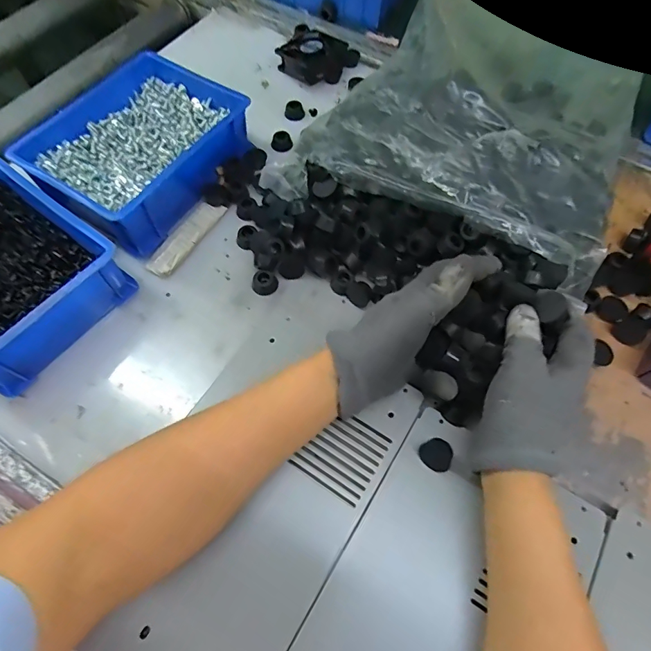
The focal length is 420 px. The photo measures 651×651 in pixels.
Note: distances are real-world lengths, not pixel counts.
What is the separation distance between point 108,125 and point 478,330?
42.2cm

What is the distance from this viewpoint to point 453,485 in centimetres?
31.4

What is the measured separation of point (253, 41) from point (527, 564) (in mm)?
646

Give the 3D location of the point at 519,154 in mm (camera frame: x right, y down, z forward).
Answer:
(175, -154, 377)

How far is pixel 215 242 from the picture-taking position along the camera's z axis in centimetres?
42.5

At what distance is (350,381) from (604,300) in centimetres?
27.3

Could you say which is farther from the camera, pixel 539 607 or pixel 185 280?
pixel 185 280

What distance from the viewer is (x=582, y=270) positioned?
377mm

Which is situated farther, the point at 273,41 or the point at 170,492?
the point at 273,41

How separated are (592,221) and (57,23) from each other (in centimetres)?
81.9

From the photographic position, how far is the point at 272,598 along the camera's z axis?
0.441 metres

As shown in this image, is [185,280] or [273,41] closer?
[185,280]

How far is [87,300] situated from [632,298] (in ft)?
1.639

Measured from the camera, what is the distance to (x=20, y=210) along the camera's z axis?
0.400 m

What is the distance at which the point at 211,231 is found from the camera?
0.431 m

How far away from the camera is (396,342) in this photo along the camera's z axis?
28.8cm

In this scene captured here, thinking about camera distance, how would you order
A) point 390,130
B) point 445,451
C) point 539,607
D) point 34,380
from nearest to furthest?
1. point 539,607
2. point 445,451
3. point 34,380
4. point 390,130

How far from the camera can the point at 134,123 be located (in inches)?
17.69

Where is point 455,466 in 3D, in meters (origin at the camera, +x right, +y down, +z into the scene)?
(0.099, 0.107, 0.318)

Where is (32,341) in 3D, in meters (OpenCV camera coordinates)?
(-0.232, 0.013, 0.331)

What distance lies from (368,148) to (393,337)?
0.688ft

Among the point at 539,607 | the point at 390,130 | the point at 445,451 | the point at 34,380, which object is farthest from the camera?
the point at 390,130

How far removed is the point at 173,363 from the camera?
0.370m
